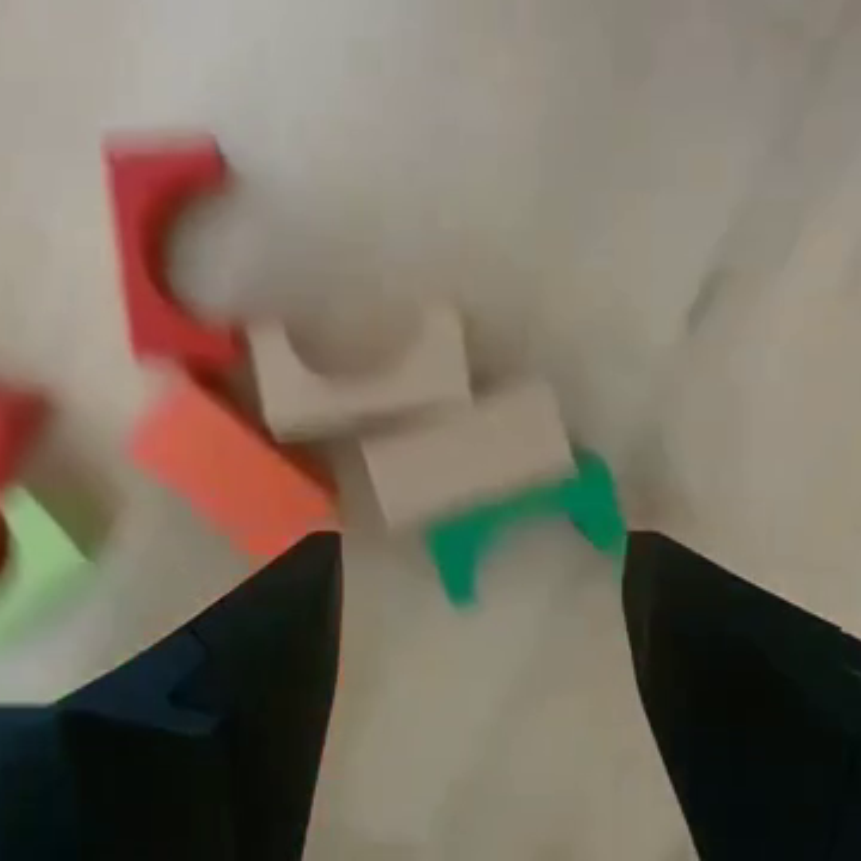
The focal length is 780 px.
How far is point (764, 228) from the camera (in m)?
0.259
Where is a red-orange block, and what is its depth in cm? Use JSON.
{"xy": [199, 450], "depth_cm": 22.4}
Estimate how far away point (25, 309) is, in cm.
23.9
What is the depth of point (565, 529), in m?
0.273
